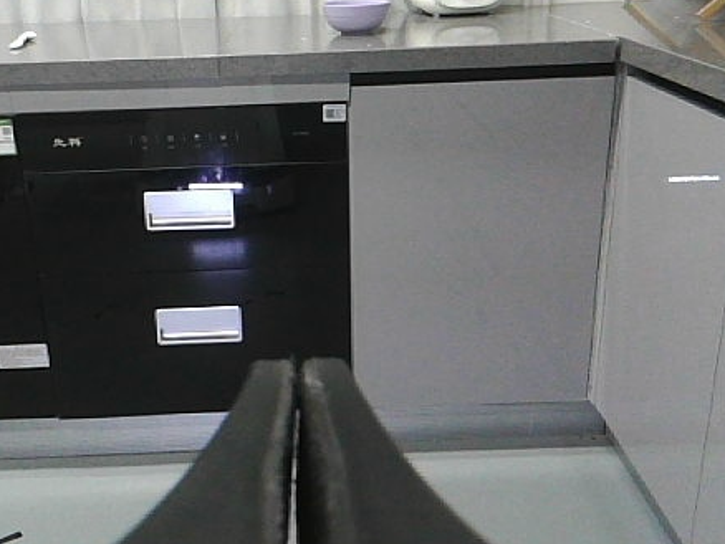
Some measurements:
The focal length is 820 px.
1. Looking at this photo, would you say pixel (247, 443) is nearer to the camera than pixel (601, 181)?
Yes
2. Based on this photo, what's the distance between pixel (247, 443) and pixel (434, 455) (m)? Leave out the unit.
1.69
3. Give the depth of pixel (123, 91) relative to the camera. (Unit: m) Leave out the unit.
1.40
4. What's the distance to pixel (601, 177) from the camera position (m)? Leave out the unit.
1.54
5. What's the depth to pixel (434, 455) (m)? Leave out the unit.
1.74
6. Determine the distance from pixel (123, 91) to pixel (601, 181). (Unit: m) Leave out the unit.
0.87
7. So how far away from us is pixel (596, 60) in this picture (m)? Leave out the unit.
1.44
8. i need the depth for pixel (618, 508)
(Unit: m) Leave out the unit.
1.60
